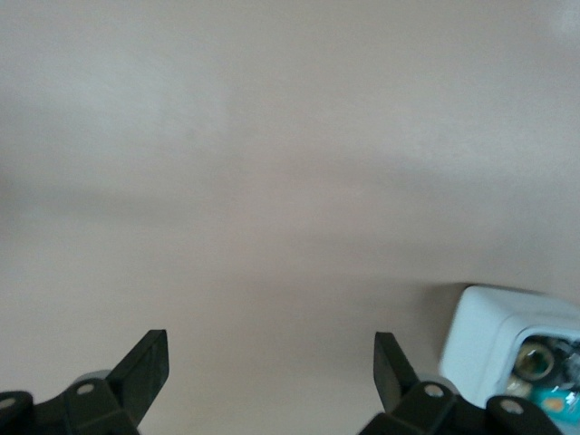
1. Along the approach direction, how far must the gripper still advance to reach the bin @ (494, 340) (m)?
approximately 0.214 m
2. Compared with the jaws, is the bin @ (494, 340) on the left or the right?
right
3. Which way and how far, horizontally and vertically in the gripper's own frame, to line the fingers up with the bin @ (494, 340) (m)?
right 0.233 m, down 0.088 m
